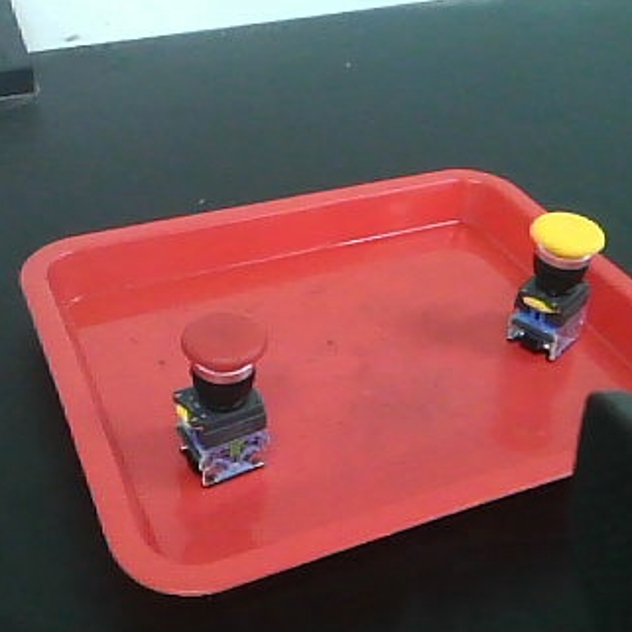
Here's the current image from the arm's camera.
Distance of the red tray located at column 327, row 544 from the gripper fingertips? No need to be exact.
around 0.29 m
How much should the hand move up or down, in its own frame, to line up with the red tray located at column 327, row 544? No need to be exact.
down 0.20 m
